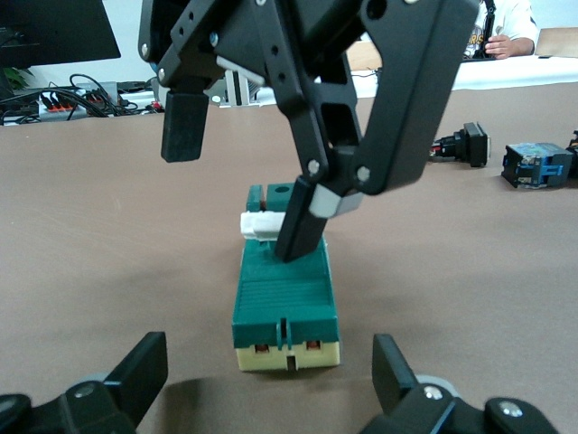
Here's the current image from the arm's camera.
Question: Point to a white lever. If it isn't there, say "NOT_FOUND".
Answer: column 265, row 224

